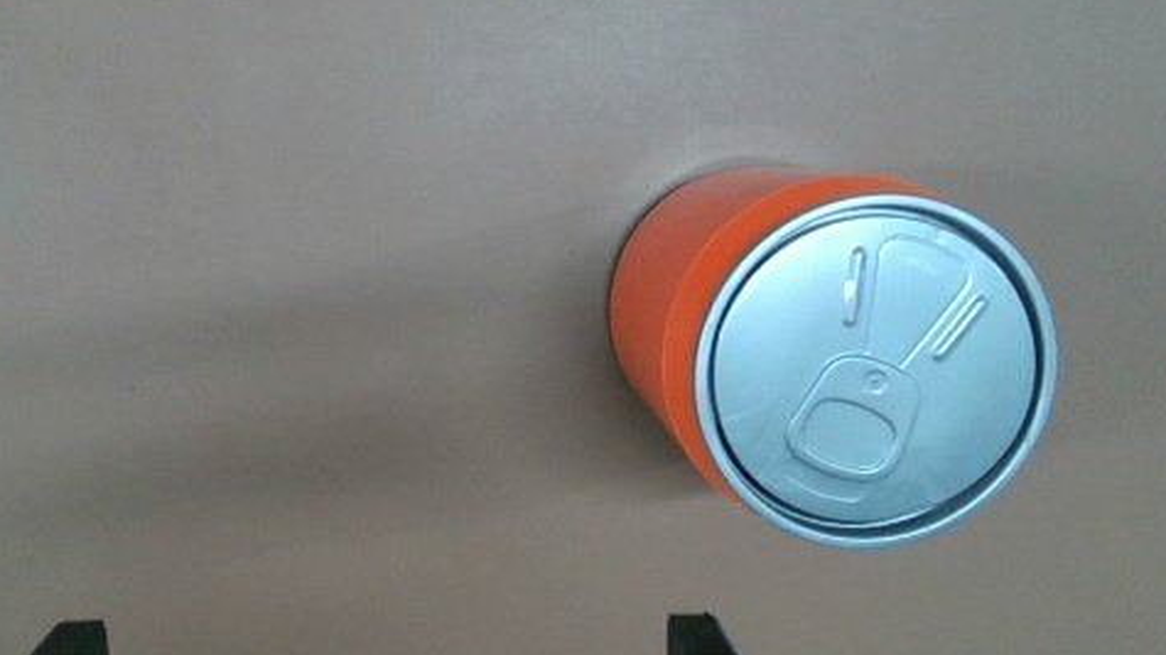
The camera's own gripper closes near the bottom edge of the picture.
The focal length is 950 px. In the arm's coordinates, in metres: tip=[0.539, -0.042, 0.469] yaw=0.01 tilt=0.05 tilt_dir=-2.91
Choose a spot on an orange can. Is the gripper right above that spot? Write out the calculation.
Orange can: pixel (840, 356)
Spot straight below the gripper: (462, 285)
Offset right in the picture ≈ 0.178 m
Offset up in the picture ≈ -0.010 m
Picture right, in the arm's axes = (cos(yaw), sin(yaw)) = (cos(0.01), sin(0.01)) = (1.000, 0.010)
Picture up, in the arm's axes = (-sin(yaw), cos(yaw)) = (-0.010, 1.000)
Move = offset right × picture right + offset up × picture up = 0.178 × (1.000, 0.010) + (-0.010) × (-0.010, 1.000) = (0.178, -0.008) m
Target = tip + move = (0.539, -0.042) + (0.178, -0.008) = (0.717, -0.050) m
Distance to move = √(0.178² + (-0.008)²) = 0.178 m
Lined up (within 0.02 m)? 0.178 ≥ 0.02, so no
